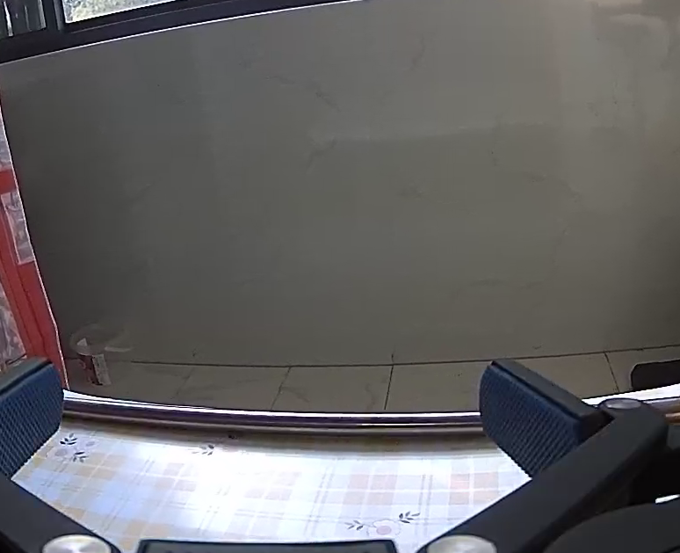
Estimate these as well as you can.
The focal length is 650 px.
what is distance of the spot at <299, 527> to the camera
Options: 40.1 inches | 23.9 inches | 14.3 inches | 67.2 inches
23.9 inches

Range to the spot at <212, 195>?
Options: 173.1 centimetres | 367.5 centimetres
173.1 centimetres

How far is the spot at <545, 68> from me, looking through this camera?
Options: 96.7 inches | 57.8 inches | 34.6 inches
57.8 inches

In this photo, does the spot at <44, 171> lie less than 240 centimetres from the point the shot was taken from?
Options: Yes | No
Yes

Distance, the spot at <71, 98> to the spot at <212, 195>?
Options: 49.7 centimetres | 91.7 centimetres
49.7 centimetres

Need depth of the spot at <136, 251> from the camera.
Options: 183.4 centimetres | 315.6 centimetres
183.4 centimetres

